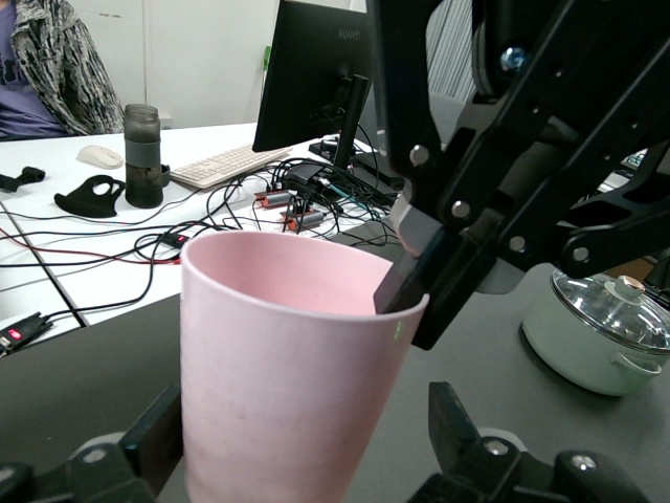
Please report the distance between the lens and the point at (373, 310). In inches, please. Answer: 6.9
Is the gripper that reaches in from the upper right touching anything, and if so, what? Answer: The rim of the pink cup
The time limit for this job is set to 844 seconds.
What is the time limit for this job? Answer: The time limit is 844 seconds.
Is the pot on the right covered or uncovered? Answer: Covered with a lid
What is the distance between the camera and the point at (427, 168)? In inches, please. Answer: 5.1
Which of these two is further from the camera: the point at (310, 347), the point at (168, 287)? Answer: point at (168, 287)
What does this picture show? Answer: A black robot gripper is at the rim of a pink cup on a dark surface, with a lidded pot, a white desk, a monitor, tangled cables and a seated person in the background.
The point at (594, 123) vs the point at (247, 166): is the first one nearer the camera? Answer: yes
